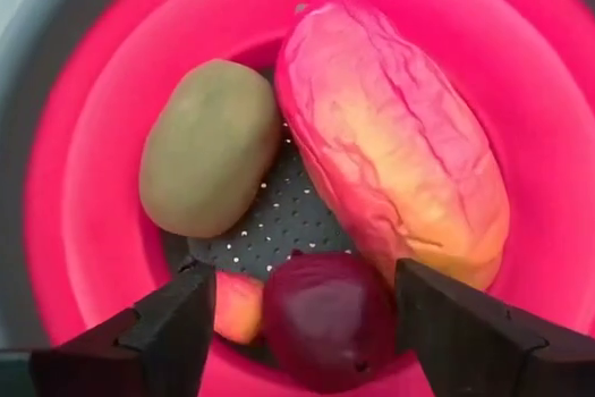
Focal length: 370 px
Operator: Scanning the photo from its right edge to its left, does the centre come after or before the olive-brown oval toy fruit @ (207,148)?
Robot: before
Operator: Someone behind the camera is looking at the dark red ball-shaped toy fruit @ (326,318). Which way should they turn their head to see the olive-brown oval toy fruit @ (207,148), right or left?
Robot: left
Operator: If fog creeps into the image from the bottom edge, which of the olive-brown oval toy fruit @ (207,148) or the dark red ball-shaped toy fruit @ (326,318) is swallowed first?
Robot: the dark red ball-shaped toy fruit
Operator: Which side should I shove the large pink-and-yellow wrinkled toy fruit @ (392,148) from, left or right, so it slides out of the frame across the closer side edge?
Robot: left
